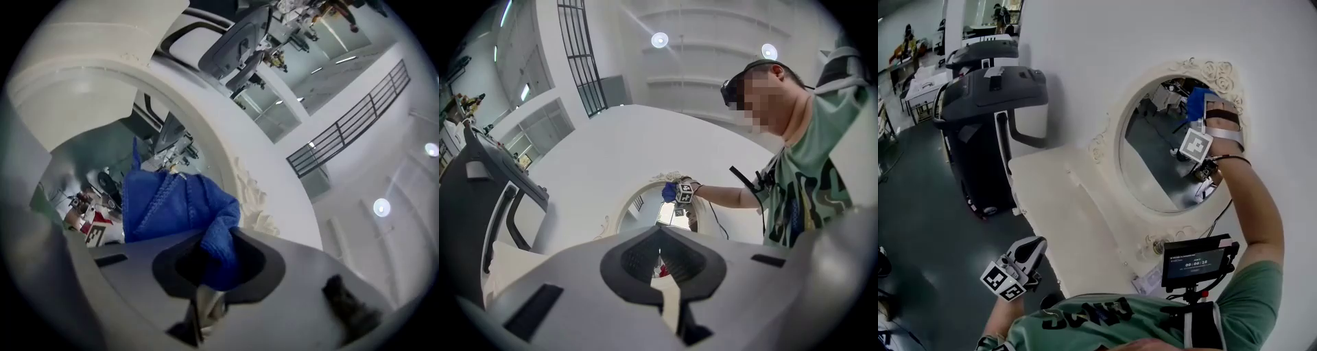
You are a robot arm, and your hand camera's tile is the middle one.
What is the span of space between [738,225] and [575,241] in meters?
1.03

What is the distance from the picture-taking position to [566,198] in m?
0.70

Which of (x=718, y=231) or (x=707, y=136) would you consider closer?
(x=718, y=231)

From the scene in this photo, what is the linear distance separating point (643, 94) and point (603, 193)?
484.6 centimetres

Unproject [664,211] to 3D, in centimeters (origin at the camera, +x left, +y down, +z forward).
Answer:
(-4.3, 23.9, 65.6)

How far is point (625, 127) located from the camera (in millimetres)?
1428

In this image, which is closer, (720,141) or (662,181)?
(662,181)

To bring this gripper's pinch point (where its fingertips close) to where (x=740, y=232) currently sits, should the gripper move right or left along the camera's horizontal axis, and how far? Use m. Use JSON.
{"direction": "right", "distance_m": 0.480}

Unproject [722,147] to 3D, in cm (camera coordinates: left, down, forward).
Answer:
(-68.1, -28.9, 96.5)

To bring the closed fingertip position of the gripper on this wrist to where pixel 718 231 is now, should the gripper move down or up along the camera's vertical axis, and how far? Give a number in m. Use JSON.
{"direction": "down", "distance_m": 0.267}

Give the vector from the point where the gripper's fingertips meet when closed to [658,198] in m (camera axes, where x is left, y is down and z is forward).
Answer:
(0.000, 0.111, 0.605)

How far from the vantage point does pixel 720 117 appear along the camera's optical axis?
3807mm

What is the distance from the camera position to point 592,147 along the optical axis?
118.4 cm

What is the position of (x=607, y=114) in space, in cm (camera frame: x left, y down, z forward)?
(119.1, -145.0, 210.3)

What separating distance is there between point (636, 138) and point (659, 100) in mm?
4159

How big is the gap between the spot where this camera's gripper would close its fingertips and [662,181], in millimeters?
600

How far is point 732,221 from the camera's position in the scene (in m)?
0.52

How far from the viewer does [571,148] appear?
1.27 m

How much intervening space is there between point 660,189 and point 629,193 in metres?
0.22

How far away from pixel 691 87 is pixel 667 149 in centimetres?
427.1

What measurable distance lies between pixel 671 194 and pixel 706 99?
4.78 m

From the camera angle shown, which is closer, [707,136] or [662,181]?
[662,181]

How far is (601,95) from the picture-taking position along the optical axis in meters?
2.31

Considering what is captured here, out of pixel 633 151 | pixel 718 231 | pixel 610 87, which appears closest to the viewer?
pixel 718 231

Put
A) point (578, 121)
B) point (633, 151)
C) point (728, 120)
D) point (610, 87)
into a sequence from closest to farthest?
point (633, 151) → point (578, 121) → point (610, 87) → point (728, 120)

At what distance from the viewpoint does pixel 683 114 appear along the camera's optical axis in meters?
1.62

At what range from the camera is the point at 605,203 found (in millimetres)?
659
